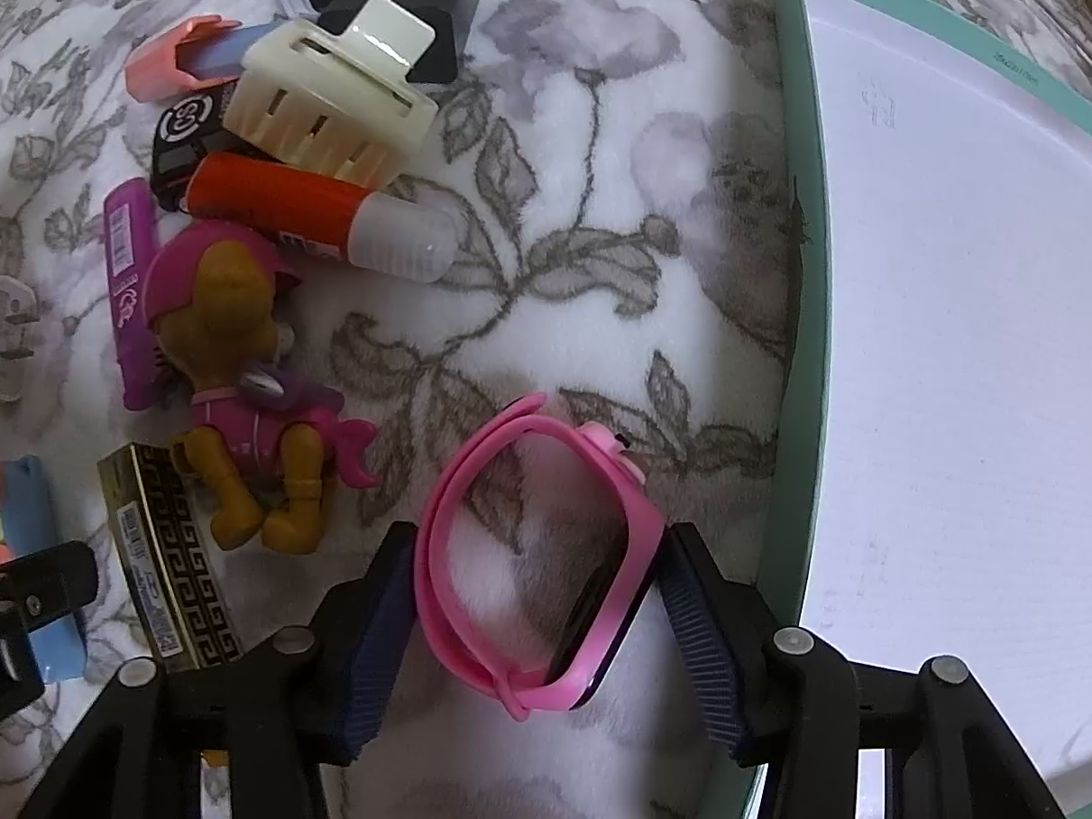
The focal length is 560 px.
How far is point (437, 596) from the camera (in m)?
0.10
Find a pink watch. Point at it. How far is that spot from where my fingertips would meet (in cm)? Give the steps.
Where the fingertips would meet: at (541, 541), depth: about 12.9 cm
Pink watch: at (604, 610), depth: about 10.0 cm
Forward = object depth - fingertip depth = 10.0 - 12.9 = -2.9 cm
Right of the fingertips: about 1.2 cm
Down from the fingertips: about 0.6 cm
Straight-line distance = sqrt(forward^2 + right^2 + down^2) = sqrt((-2.9)^2 + 1.2^2 + 0.6^2) = 3.2 cm
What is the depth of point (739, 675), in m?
0.07
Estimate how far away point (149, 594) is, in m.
0.10
